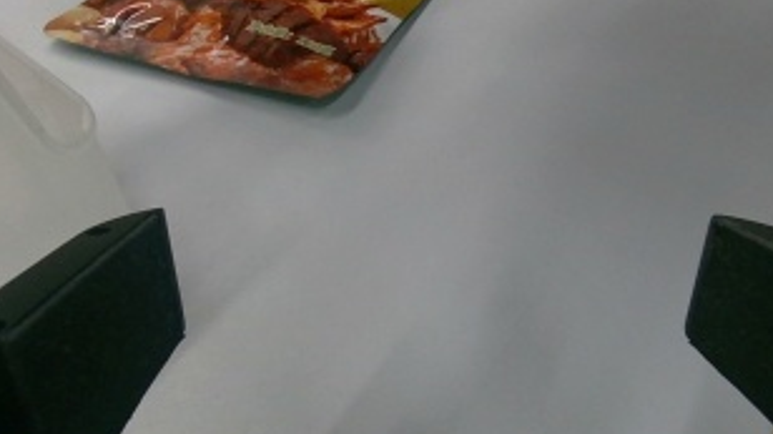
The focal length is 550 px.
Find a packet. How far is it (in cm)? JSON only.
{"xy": [269, 16], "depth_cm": 25.4}
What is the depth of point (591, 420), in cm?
14.5
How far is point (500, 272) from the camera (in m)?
0.176
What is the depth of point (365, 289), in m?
0.173
